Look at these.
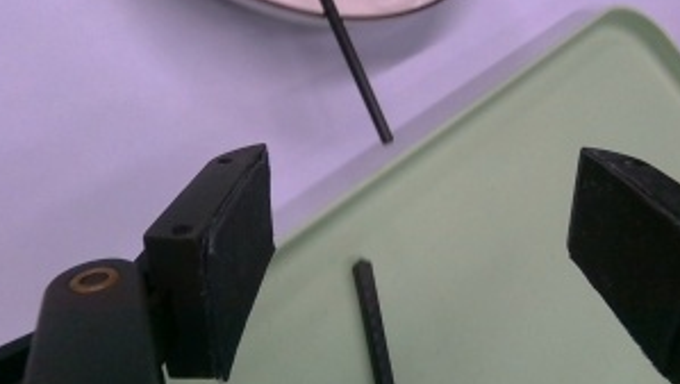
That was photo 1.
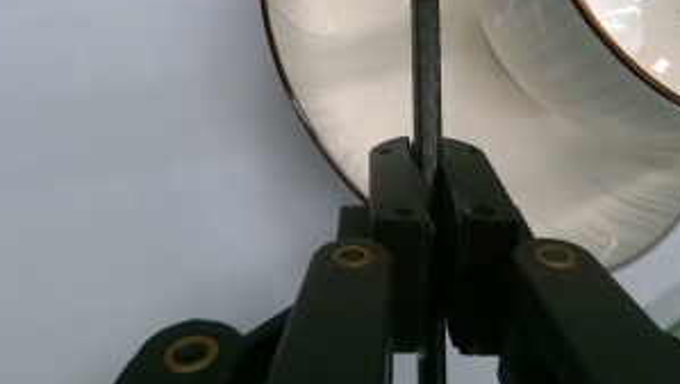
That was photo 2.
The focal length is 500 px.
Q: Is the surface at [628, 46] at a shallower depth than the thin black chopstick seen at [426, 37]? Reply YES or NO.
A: NO
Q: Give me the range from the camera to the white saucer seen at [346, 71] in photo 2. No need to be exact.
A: About 0.17 meters
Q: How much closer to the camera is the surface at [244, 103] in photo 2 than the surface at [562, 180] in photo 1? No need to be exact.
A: 0.06 meters
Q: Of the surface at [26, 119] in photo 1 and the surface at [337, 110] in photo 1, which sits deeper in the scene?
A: The surface at [337, 110] in photo 1
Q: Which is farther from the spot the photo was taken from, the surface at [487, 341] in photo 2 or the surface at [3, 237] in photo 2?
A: The surface at [3, 237] in photo 2
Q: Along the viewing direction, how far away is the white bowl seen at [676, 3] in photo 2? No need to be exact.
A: About 0.17 meters
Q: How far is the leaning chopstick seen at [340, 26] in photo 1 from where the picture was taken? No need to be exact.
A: About 0.18 meters
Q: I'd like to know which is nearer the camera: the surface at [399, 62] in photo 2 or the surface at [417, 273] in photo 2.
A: The surface at [417, 273] in photo 2
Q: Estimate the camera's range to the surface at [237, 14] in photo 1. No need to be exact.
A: About 0.21 meters
